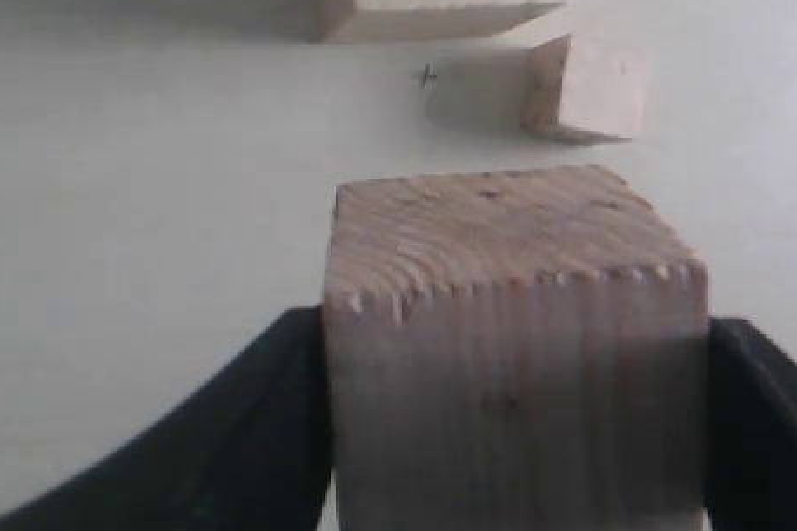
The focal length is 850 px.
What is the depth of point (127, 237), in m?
0.332
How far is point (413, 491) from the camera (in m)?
0.073
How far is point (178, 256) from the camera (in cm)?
33.8
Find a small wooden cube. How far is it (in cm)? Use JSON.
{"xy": [514, 315], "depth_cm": 10.1}
